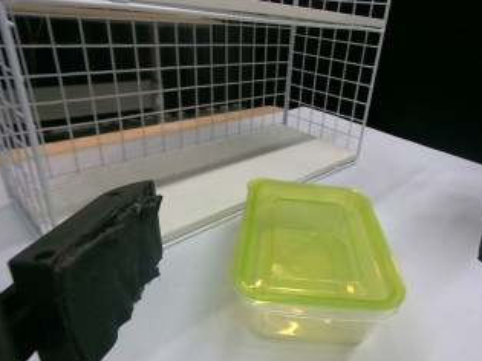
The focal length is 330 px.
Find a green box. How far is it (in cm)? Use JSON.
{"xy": [312, 257], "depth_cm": 29.7}
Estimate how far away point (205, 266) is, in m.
0.279
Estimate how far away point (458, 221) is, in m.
0.390
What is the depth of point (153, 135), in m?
0.485
